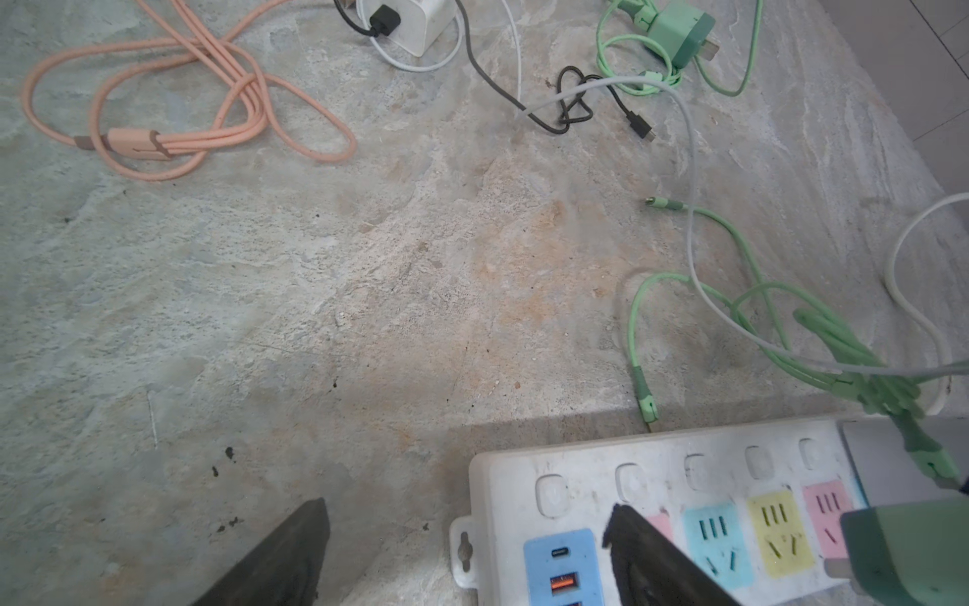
Question: Before grasping the white power strip seen at [745, 491], does the gripper need to go left? Write 1 for yes and 0 for no.
Answer: 0

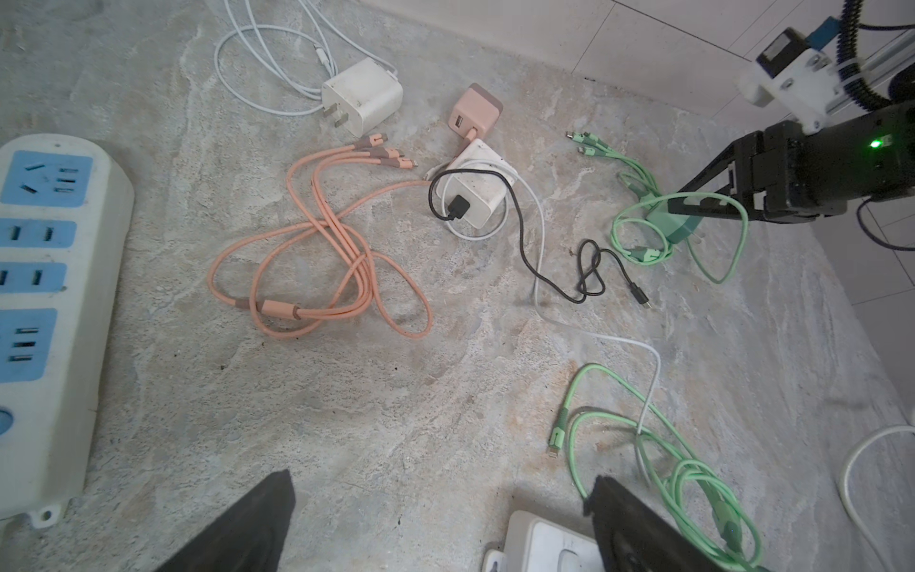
Question: Before grasping the power strip seen at [68, 189], does the gripper need to go left? Write 1 for yes and 0 for no.
Answer: 1

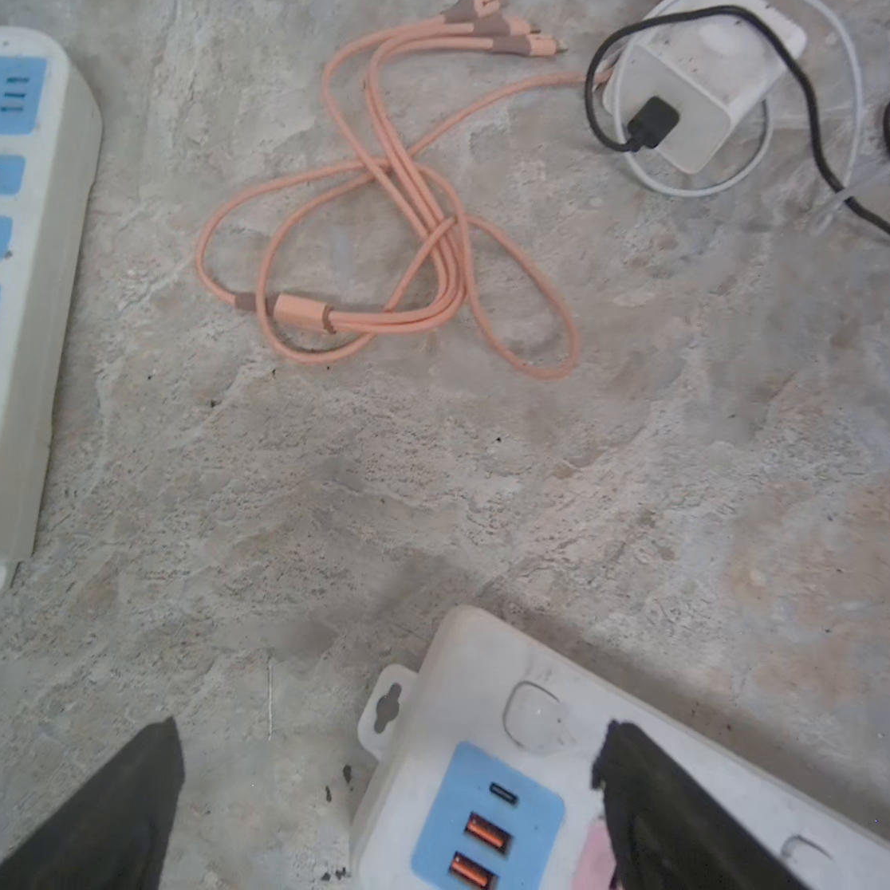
Question: Before grasping the power strip seen at [482, 732], does the gripper need to go left? Write 1 for yes and 0 for no.
Answer: 0

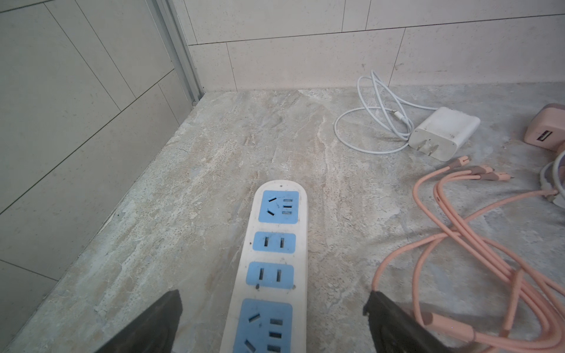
Question: Before grasping the white charger seen at [448, 128], does the gripper need to go left? Write 1 for yes and 0 for no.
Answer: 0

